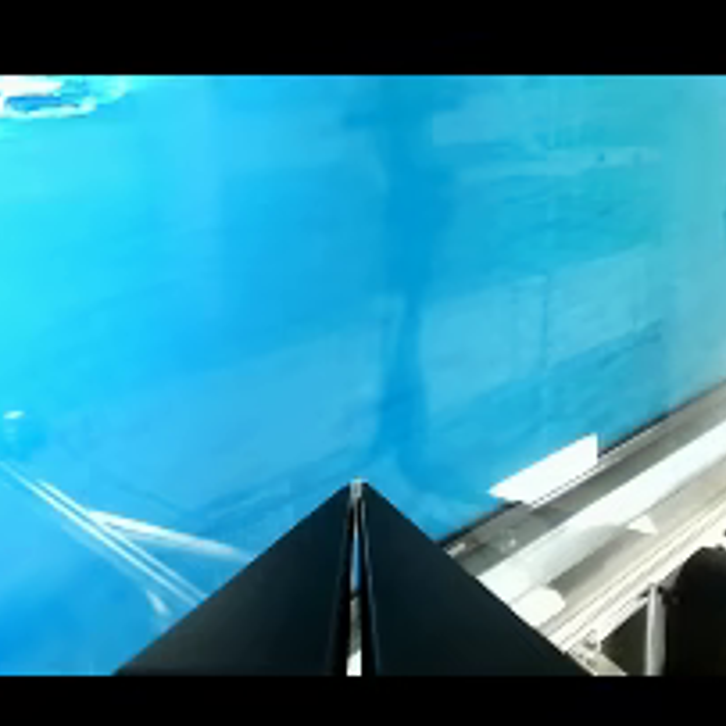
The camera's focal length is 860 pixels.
Q1. What is the depth separation between pixel (16,262) and pixel (413,169), the farther of the two?
(a) 6.6 centimeters (b) 13.3 centimeters (c) 3.3 centimeters (d) 26.9 centimeters
A1. b

Q2. please estimate depth for pixel (287,116)
(a) 69.6 centimeters (b) 39.7 centimeters (c) 22.7 centimeters (d) 13.0 centimeters
A2. b

Q3. What's the depth of pixel (302,302) in this frame?
(a) 42.5 centimeters (b) 27.5 centimeters
A3. a

